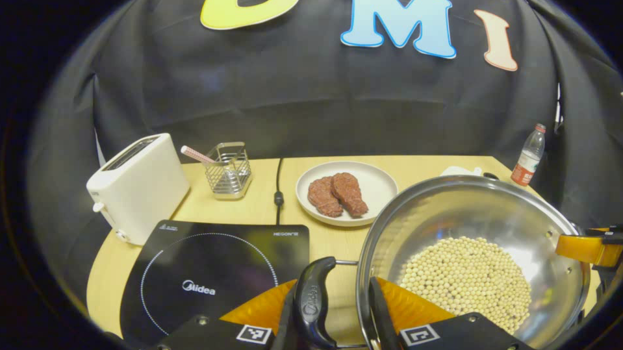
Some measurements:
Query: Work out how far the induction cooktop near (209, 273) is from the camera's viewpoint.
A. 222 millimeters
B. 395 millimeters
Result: A.
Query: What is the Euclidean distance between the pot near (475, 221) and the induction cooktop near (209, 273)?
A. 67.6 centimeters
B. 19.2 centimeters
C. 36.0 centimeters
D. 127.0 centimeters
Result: C.
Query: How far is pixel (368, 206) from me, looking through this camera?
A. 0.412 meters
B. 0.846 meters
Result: A.
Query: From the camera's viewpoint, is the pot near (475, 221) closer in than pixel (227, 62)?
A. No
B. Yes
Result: B.
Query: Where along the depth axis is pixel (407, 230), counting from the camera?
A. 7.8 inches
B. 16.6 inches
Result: A.
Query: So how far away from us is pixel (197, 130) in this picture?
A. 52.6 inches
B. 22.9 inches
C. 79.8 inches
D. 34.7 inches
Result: B.
